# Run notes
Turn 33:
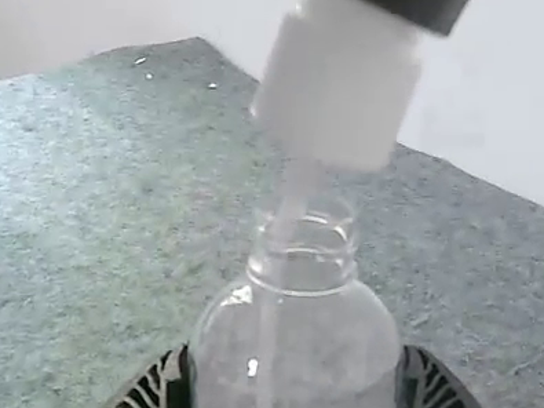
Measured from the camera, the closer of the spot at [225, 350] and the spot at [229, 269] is the spot at [225, 350].
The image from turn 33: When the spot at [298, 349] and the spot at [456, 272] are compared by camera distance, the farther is the spot at [456, 272].
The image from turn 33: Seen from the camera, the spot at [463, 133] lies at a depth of 59 centimeters.
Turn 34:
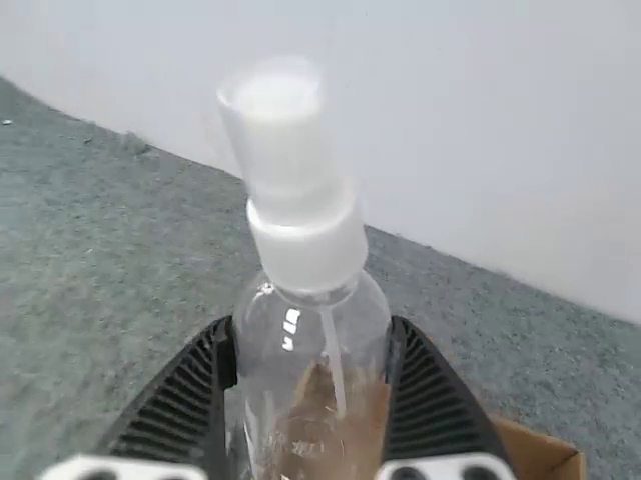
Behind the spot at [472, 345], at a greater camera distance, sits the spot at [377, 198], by 6 centimeters.
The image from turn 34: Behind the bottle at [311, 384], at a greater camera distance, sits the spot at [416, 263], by 33 centimeters.
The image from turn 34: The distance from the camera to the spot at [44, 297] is 38 centimeters.
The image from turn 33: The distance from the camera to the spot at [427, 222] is 50 centimeters.
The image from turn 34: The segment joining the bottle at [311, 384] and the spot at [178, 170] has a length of 46 centimeters.
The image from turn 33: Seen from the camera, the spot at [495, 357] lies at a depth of 37 centimeters.
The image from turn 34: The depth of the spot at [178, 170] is 53 centimeters.
